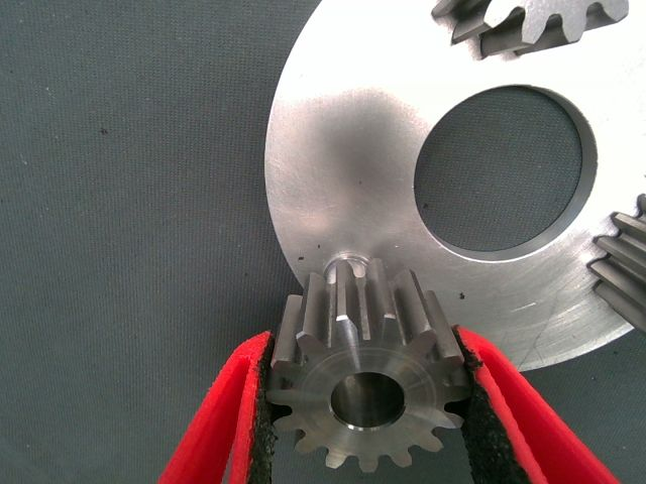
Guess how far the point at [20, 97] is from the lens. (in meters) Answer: 0.116 m
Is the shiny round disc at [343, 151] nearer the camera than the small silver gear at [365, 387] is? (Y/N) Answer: N
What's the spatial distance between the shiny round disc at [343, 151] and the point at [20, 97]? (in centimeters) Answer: 9.9 cm
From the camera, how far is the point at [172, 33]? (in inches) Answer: 4.2 in
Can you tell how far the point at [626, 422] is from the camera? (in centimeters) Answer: 14.5 cm
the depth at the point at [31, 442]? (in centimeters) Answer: 16.7 cm
